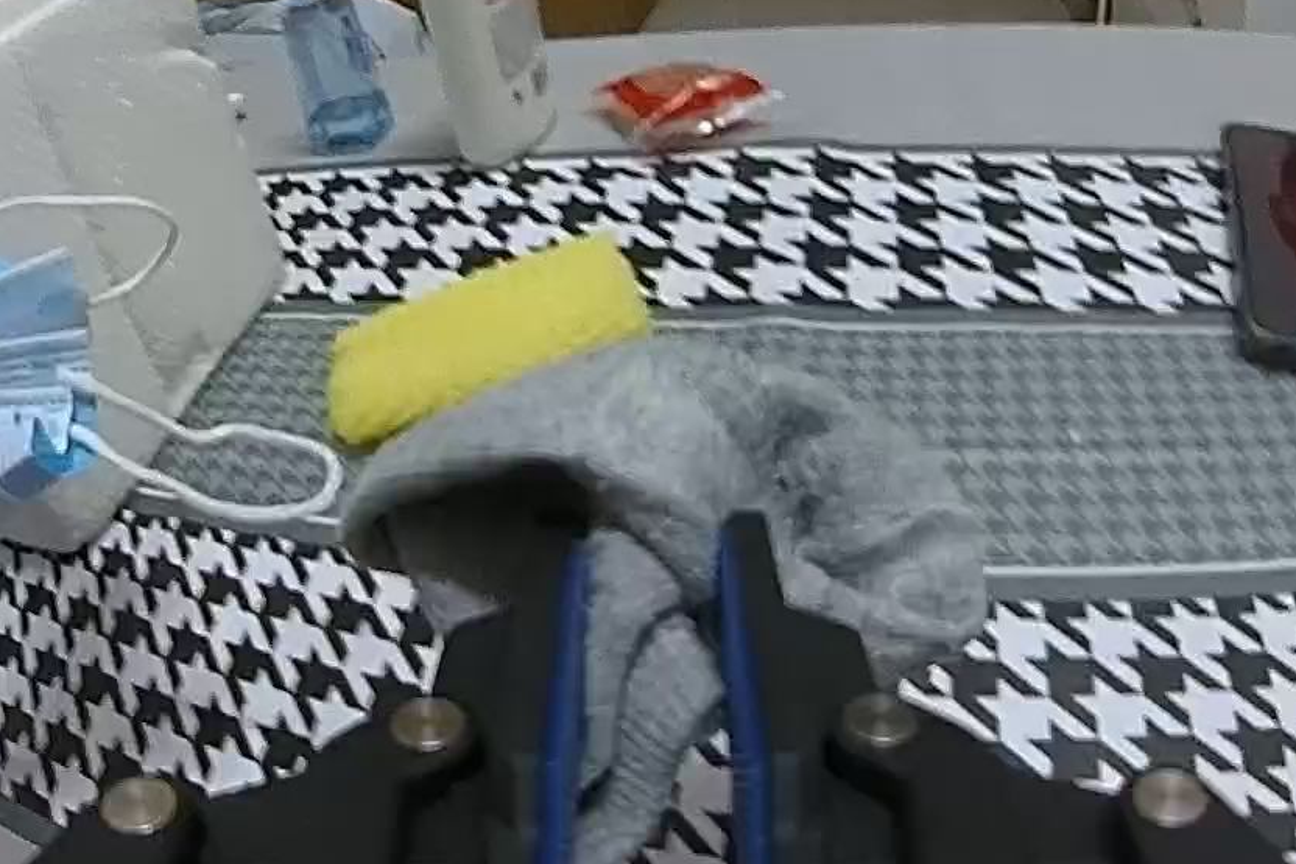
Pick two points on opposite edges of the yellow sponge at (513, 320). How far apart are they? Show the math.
Physical span ≈ 11.4 cm
Endpoints: (327, 401), (633, 269)
Span in pixels = sqrt((633 - 327)^2 + (401 - 269)^2) = 333 px
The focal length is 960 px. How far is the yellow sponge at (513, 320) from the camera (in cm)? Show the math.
Distance = focal length * physical span / span in pixels = 960 * 11.4 / 333 = 32.9 cm
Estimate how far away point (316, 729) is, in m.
0.221
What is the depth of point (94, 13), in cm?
27.9
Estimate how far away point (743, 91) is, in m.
0.446
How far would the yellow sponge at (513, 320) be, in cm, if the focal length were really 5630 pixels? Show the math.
Distance = focal length * physical span / span in pixels = 5630 * 11.4 / 333 = 192.7 cm
